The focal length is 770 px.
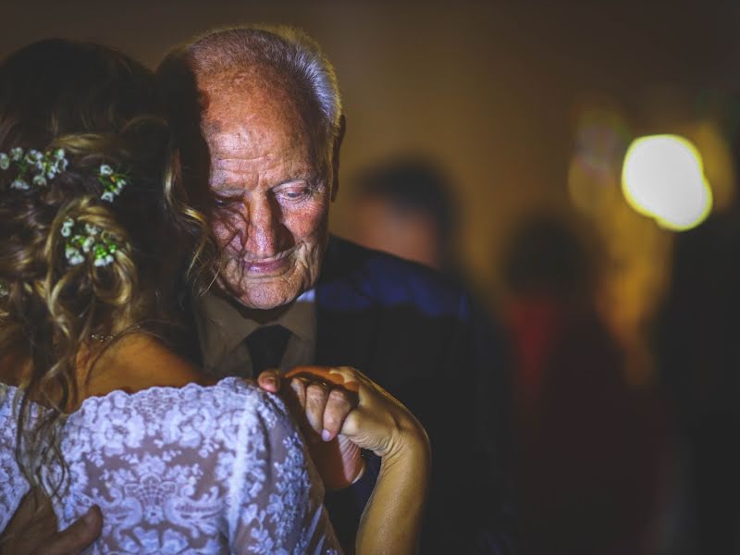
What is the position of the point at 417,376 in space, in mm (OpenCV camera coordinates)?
(121, 252, 1964)

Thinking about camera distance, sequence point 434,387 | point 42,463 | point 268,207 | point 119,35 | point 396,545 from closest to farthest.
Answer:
point 42,463 < point 396,545 < point 268,207 < point 434,387 < point 119,35

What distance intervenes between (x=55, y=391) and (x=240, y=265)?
63 cm

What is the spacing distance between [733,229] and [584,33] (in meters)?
2.18

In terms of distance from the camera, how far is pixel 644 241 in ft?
20.0

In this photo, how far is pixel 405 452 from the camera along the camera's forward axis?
4.38 ft

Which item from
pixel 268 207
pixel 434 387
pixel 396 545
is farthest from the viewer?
pixel 434 387

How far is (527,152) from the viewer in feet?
17.2

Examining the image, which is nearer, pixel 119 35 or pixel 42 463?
pixel 42 463

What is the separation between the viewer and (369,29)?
4.63 meters

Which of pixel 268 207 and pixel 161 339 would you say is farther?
pixel 268 207

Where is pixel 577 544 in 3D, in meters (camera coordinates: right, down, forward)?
(1.02, 1.32, 3.81)

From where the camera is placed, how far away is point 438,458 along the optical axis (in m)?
1.89

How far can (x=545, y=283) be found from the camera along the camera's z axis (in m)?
4.03

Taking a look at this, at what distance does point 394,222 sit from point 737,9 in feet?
10.9

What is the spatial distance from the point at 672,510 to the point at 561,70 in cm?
296

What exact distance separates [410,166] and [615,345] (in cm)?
170

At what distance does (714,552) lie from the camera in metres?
3.90

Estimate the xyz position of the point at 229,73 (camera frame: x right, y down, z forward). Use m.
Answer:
(-0.30, -0.44, 1.66)

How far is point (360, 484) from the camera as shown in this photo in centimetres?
159

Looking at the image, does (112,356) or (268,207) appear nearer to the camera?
(112,356)

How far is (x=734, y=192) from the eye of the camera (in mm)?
3709

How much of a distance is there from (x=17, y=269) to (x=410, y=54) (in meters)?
4.00
